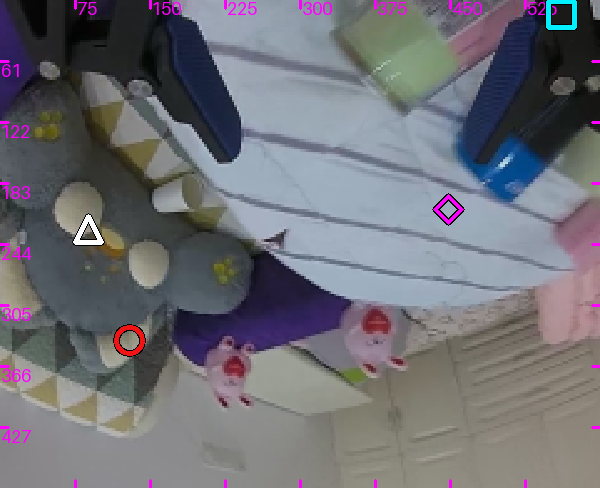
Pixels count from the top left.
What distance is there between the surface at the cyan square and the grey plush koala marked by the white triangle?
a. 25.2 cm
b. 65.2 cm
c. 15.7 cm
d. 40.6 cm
b
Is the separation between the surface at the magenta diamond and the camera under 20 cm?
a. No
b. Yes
a
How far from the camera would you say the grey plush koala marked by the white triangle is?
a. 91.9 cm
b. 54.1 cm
b
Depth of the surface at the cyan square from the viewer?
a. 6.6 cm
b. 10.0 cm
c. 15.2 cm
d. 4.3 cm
d
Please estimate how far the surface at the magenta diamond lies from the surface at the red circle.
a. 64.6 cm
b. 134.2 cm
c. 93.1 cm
a
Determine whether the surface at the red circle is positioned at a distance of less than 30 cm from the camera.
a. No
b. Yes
a
